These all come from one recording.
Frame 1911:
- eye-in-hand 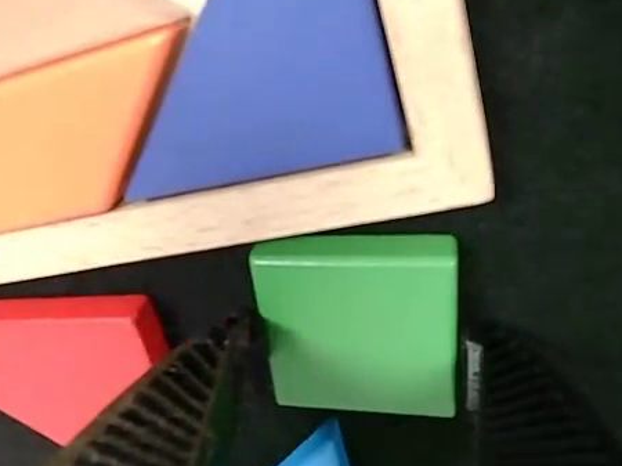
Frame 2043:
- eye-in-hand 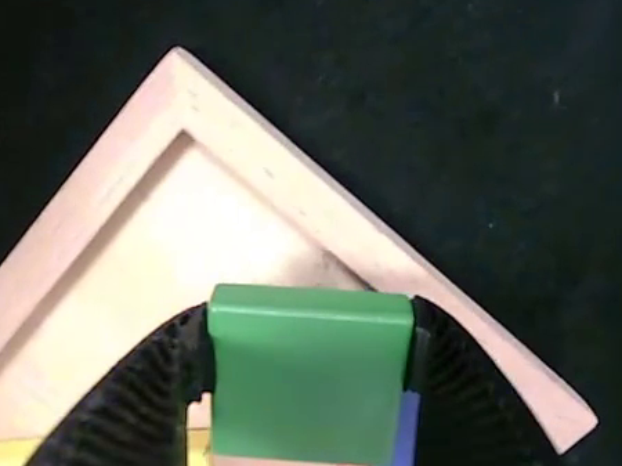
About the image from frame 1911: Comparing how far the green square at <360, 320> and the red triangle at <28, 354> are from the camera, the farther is the red triangle.
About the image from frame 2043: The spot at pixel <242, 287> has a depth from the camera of 120mm.
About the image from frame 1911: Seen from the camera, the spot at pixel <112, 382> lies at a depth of 146mm.
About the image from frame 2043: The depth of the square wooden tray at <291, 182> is 128mm.
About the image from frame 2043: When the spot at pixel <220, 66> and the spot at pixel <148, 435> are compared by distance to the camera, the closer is the spot at pixel <148, 435>.
